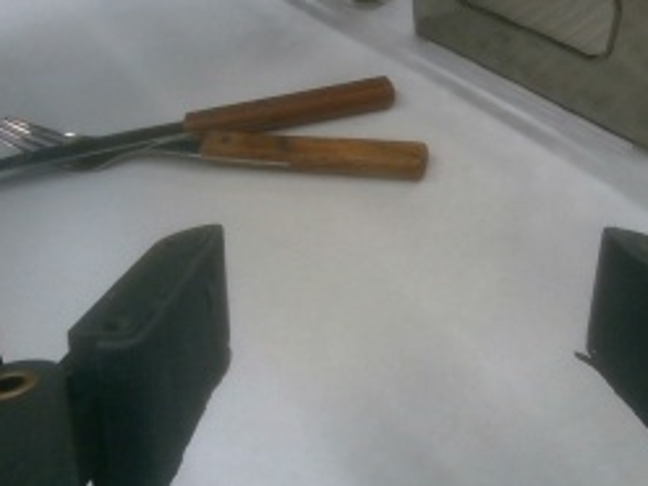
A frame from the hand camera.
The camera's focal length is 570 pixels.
<question>How far does the camera sit from the spot at (429, 150)? Tell me briefly.</question>
<answer>24.4 cm.</answer>
<question>Which is more close to camera, the spot at (236, 210) or the spot at (555, 471)? Answer in a sentence.</question>
<answer>The spot at (555, 471) is closer.</answer>
<question>In this picture, how far from the camera is the spot at (40, 131)? Tell me briefly.</question>
<answer>28.8 cm, roughly.</answer>
<question>Between the spot at (414, 442) and the spot at (257, 343), which is further from where the shot was taken? Answer in a sentence.</question>
<answer>It's the spot at (257, 343).</answer>
<question>In this picture, how far from the camera is the spot at (542, 432)? Answer in a sentence.</question>
<answer>It's about 16.3 cm away.</answer>
